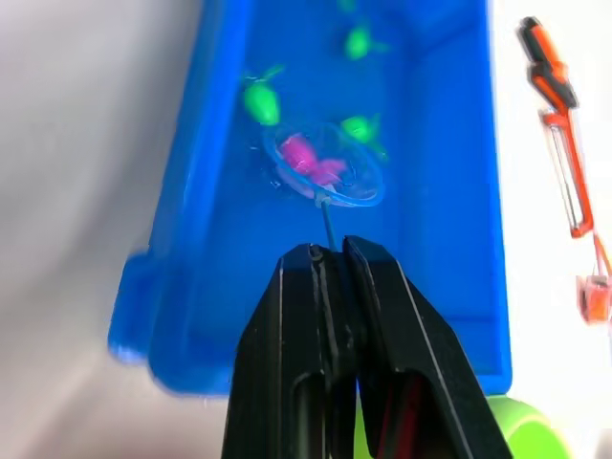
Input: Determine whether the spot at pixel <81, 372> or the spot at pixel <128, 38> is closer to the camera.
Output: The spot at pixel <81, 372>
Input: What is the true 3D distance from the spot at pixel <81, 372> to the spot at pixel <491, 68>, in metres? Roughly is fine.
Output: 0.28 m
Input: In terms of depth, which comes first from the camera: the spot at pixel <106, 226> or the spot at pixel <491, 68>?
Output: The spot at pixel <106, 226>
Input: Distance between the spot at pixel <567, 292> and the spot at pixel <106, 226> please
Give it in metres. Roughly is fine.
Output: 0.43 m
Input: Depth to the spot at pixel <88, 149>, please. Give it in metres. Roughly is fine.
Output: 0.16 m
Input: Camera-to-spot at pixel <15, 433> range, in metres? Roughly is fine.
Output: 0.13 m
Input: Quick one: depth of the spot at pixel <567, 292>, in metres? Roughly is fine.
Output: 0.39 m
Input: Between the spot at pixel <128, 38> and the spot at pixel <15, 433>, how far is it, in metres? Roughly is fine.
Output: 0.17 m
